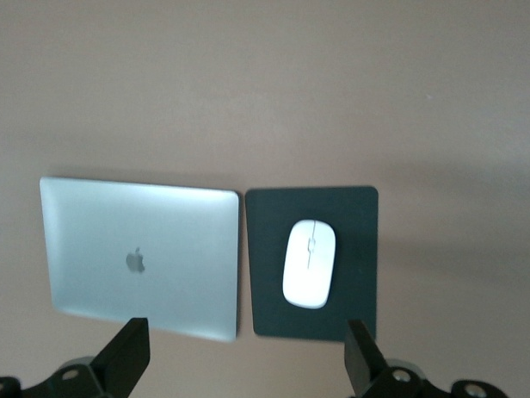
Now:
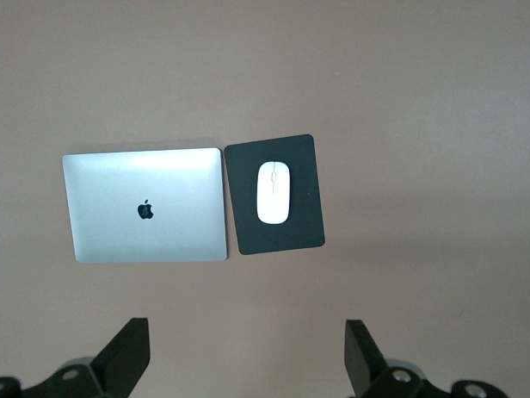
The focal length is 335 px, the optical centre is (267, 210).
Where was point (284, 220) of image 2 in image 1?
[320, 303]
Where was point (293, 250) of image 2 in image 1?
[329, 343]
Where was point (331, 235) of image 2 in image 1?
[386, 333]
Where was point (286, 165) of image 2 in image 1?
[331, 229]
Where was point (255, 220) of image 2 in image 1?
[279, 297]
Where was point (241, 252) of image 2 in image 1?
[256, 333]
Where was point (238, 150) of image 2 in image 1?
[265, 197]
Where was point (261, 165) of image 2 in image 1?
[296, 224]
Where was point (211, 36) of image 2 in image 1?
[241, 29]
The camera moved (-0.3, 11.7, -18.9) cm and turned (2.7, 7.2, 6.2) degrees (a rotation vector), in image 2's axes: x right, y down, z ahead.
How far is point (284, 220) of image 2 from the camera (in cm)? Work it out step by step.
Match in image 1: (320, 303)
Lens distortion: small
Without the rotation = (320, 303) rotated by (-2.7, -7.2, -6.2) degrees = (289, 315)
Shift in y = 315 - 220 = 95 px
Pixels from centre = 315 - 210 = 105 px
Depth = (focal length * move down - pixels from centre * move ahead) / shift = (335 * 11.7 - 105 * (-18.9)) / 95 = (3919.5 - (-1984.5)) / 95 = 5904 / 95 = 62.1 cm
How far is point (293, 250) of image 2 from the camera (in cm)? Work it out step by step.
Match in image 1: (329, 343)
Lens distortion: small
Without the rotation = (329, 343) rotated by (-2.7, -7.2, -6.2) degrees = (302, 354)
Shift in y = 354 - 250 = 104 px
Pixels from centre = 354 - 210 = 144 px
Depth = (focal length * move down - pixels from centre * move ahead) / shift = (335 * 11.7 - 144 * (-18.9)) / 104 = (3919.5 - (-2721.6)) / 104 = 6641.1 / 104 = 63.9 cm
